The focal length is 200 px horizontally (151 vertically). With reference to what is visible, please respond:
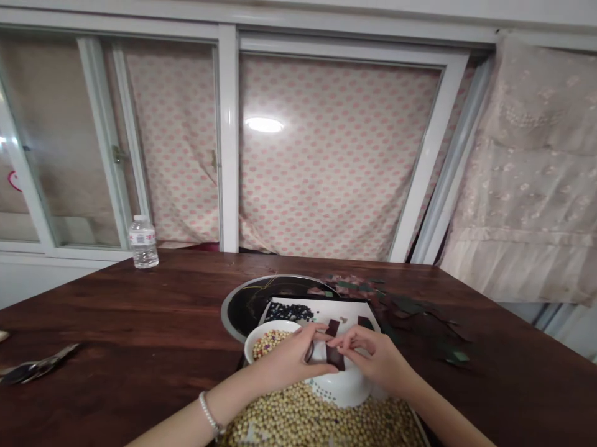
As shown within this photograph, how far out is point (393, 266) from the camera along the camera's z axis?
32.66 inches

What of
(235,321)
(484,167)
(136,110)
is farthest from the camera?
(136,110)

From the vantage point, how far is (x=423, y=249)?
849 mm

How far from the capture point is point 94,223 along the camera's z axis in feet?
3.073

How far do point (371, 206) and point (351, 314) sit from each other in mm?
575

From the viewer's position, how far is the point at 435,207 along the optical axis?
2.593 feet

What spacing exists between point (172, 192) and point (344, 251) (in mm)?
815

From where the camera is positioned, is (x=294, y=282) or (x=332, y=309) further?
(x=294, y=282)

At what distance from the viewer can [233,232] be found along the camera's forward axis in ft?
2.726

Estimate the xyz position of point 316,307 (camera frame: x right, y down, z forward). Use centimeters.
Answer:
(4.2, 27.0, 46.7)

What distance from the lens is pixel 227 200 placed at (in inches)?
30.59

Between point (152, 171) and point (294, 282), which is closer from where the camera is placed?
point (294, 282)

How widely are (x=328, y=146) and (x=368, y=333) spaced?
783 mm

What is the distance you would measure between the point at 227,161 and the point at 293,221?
39.3cm

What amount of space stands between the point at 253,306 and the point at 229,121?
771mm

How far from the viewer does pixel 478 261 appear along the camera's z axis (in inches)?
31.40

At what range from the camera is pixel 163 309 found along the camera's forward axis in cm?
45.4

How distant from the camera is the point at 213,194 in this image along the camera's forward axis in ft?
2.708

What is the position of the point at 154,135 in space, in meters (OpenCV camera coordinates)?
(-0.548, -0.447, 0.778)

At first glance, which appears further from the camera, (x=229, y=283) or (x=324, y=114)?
(x=324, y=114)

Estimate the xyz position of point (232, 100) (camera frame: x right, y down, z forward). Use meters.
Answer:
(-0.219, -0.544, 0.670)

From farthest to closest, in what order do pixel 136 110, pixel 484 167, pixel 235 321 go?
pixel 136 110 > pixel 484 167 > pixel 235 321

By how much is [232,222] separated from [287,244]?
274 mm
